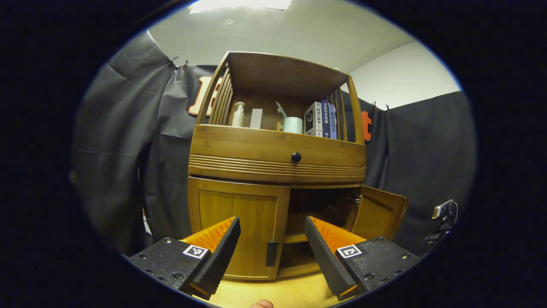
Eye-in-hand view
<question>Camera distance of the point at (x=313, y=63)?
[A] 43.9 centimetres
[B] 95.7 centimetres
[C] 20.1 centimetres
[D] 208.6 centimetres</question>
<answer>[A]</answer>
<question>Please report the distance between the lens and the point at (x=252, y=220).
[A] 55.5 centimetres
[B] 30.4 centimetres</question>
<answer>[B]</answer>
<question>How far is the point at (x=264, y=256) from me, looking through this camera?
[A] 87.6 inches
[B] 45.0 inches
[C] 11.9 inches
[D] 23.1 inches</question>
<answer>[C]</answer>
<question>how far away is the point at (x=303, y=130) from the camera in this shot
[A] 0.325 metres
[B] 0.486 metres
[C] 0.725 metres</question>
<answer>[C]</answer>
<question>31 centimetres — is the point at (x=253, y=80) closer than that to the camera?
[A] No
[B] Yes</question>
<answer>[A]</answer>
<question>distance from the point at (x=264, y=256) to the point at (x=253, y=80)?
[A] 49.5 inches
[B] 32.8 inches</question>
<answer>[B]</answer>
